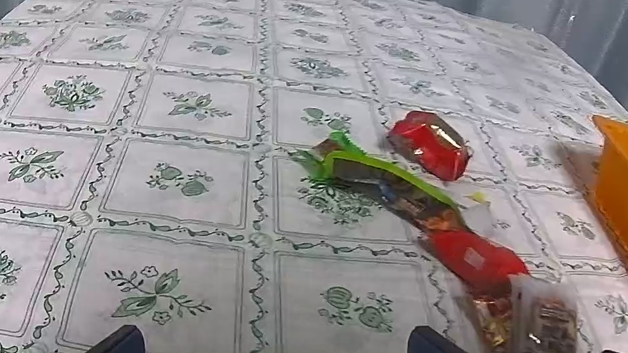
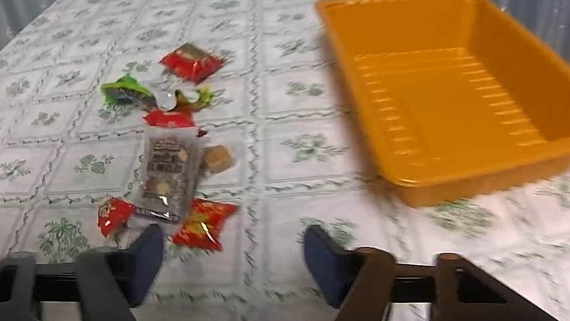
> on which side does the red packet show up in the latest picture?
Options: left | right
left
